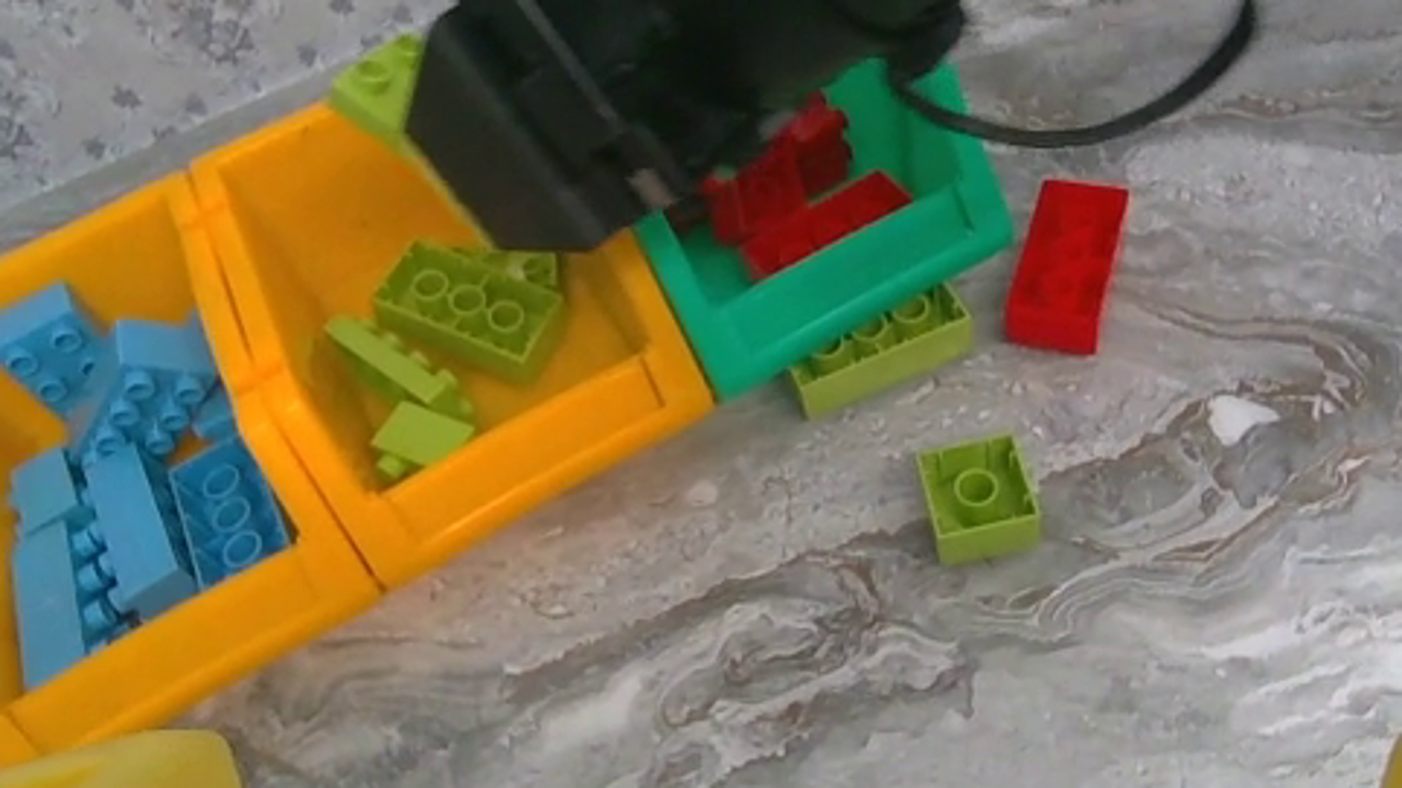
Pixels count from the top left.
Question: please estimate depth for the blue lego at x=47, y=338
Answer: About 401 mm

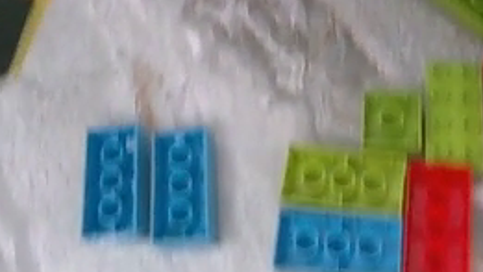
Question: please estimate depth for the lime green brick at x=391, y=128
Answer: About 386 mm

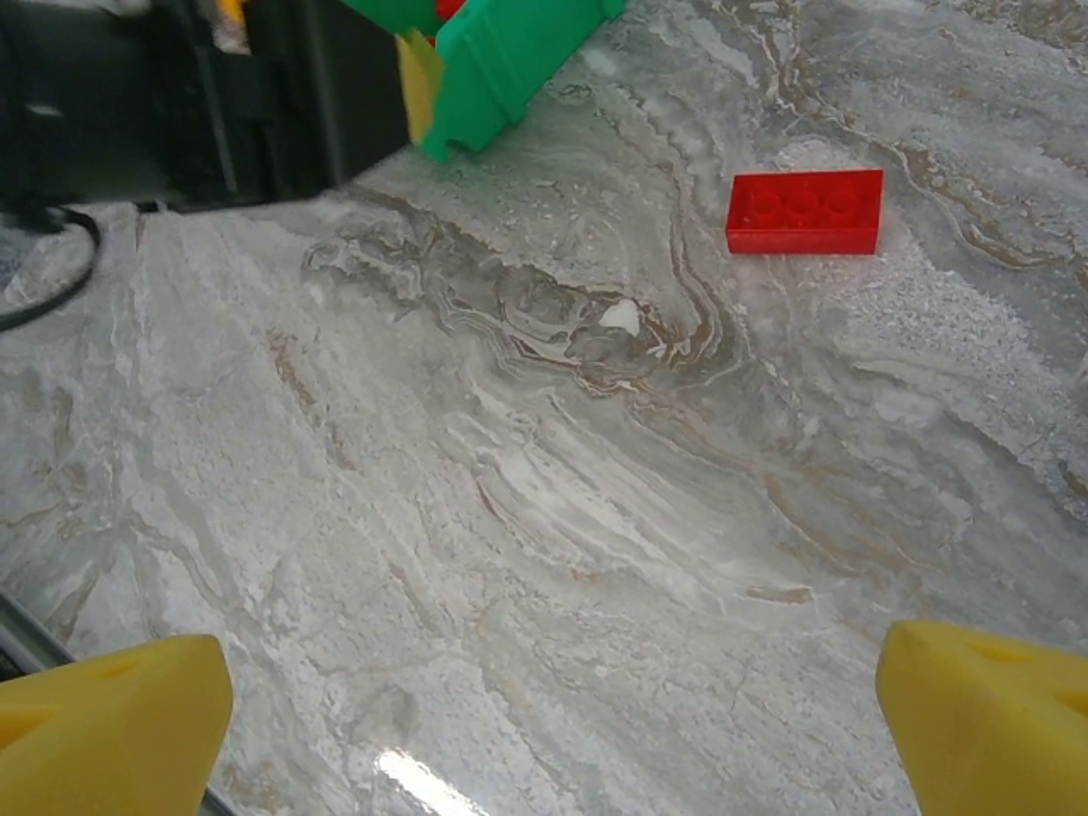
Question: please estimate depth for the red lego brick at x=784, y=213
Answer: About 299 mm

